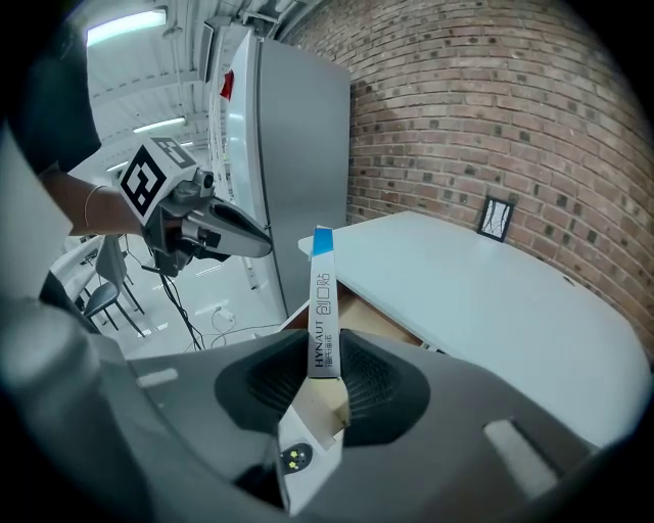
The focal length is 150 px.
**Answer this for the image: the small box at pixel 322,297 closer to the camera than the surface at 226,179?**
yes

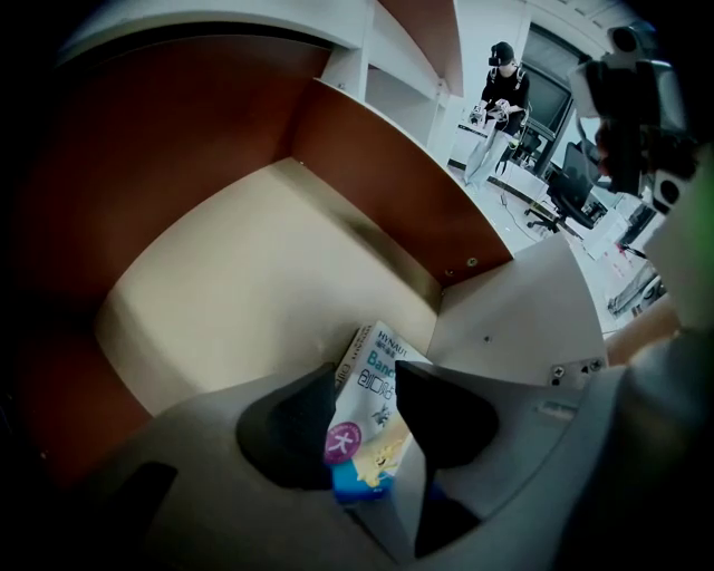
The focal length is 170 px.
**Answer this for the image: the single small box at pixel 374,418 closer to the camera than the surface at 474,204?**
yes

